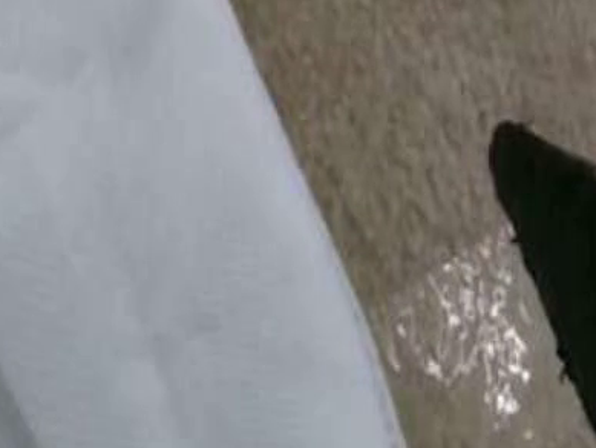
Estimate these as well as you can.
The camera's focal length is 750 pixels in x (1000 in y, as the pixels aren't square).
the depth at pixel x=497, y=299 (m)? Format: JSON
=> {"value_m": 0.220}
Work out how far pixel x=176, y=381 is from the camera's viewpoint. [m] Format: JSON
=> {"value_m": 0.156}
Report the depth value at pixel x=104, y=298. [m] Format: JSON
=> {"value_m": 0.149}
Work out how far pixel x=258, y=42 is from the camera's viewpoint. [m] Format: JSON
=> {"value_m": 0.184}
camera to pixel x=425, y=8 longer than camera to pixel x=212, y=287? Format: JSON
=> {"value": true}
